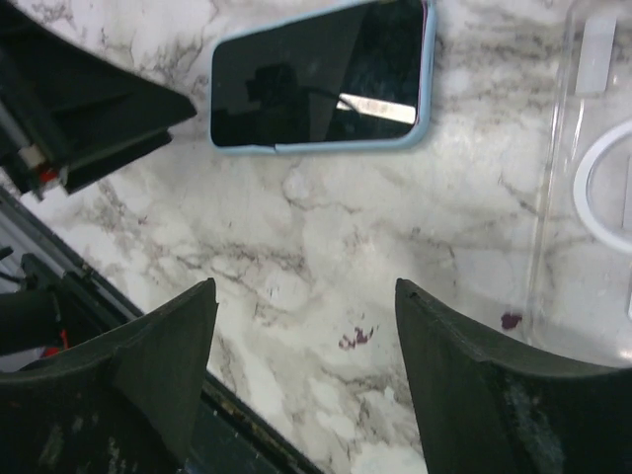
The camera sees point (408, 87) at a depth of 18.4 centimetres.
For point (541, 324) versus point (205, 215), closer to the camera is point (541, 324).
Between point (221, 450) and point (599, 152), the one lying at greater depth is point (221, 450).
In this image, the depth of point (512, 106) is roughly 17.0 centimetres.
